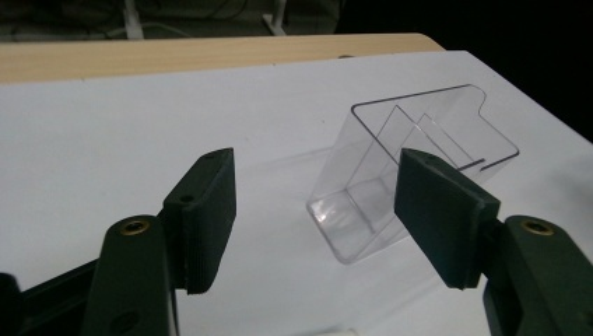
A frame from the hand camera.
The point at (262,322) is at a depth of 18.6 cm.
Of the point at (344,293) and the point at (210,51), the one sitting further away is the point at (210,51).
The distance between the camera and the point at (306,314) comes out to 19.5 cm.
The point at (306,314) and the point at (262,322) are 2.9 cm apart.
Along the viewing axis, the point at (350,321) lies beyond the point at (371,144) by 3.1 cm.
From where the picture was taken, the point at (404,123) is about 20.1 cm away.
The distance of the point at (404,123) from the point at (371,144) is about 4.8 cm.
The direct distance between the point at (210,51) and the point at (350,321) works out to 35.0 cm.
